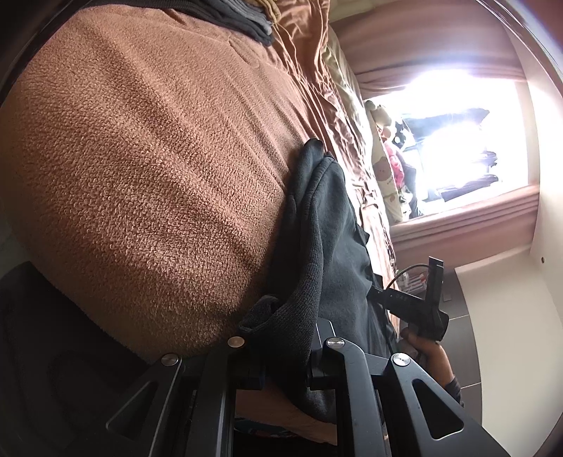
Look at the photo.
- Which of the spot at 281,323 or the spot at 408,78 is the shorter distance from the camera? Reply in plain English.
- Closer: the spot at 281,323
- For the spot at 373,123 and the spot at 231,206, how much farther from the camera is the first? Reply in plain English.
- My estimate is 126.3 cm.
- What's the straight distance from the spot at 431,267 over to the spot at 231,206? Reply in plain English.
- Just about 33.0 cm.
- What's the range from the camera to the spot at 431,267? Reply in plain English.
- I'd say 29.0 cm.
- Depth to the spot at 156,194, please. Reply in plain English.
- About 6.4 cm.
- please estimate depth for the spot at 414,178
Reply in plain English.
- Roughly 171.6 cm from the viewpoint.
